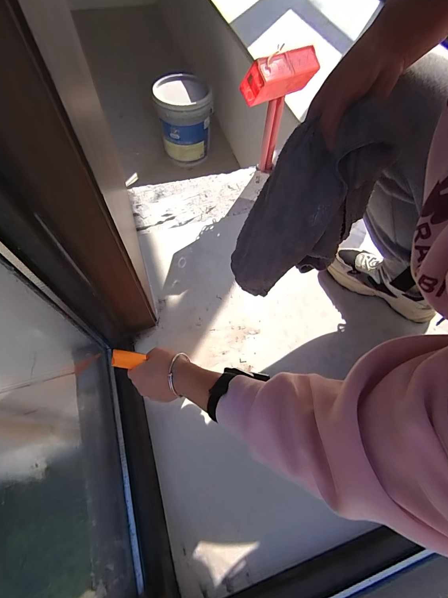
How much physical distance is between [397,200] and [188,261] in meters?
0.443

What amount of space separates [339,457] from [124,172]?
1812 mm

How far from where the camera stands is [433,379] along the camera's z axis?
0.180m

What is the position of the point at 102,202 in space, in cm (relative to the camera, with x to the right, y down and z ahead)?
(-13.2, -10.5, 30.5)

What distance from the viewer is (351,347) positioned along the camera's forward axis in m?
0.606

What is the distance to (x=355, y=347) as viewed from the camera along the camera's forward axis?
23.83 inches

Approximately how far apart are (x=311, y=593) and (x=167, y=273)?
0.612 metres

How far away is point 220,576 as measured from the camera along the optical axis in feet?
1.396

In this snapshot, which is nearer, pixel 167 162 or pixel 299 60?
pixel 299 60

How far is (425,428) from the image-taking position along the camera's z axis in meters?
0.169

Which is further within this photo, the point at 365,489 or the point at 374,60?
the point at 374,60

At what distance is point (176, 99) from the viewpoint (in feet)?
4.851

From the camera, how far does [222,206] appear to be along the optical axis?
79.8cm

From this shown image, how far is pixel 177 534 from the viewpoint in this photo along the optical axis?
0.447 meters

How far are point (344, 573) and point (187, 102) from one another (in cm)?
183.9

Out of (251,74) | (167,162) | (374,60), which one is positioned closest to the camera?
(374,60)

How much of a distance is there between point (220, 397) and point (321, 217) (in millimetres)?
246

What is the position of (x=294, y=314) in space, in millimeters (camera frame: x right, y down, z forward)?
(159, 34, 632)

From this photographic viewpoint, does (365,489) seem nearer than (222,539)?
Yes

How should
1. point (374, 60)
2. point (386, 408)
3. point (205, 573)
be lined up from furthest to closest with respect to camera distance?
1. point (205, 573)
2. point (374, 60)
3. point (386, 408)

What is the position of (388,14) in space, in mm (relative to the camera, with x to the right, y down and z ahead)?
(164, -284, 280)

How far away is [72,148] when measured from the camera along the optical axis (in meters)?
0.251

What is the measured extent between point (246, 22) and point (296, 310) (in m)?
1.578
